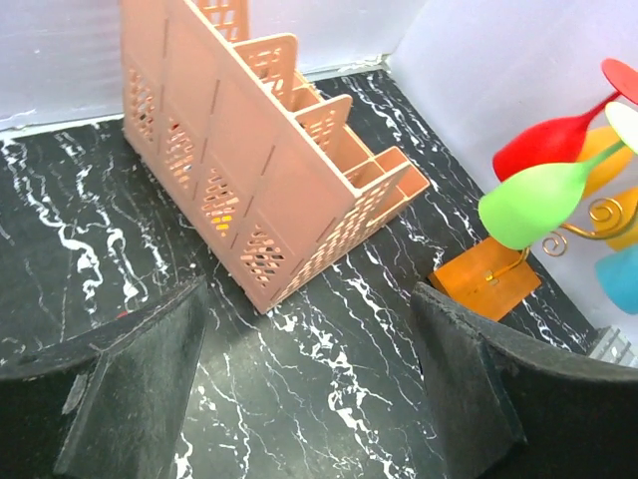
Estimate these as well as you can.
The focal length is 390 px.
viewer distance to pixel (61, 439)	64 mm
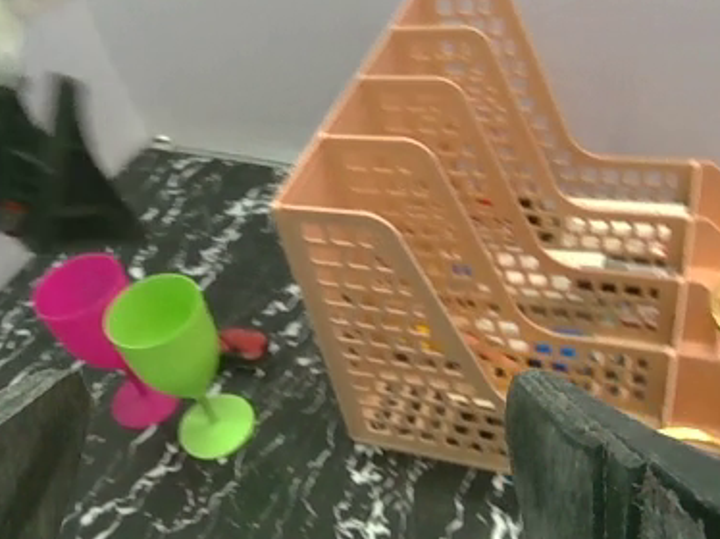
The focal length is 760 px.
viewer distance to pixel (191, 337)	600 mm
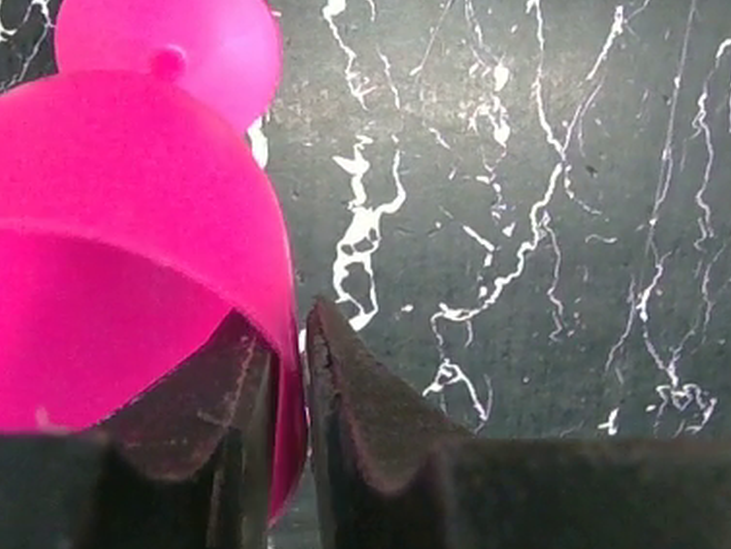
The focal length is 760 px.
viewer distance to pixel (656, 480)	34 mm
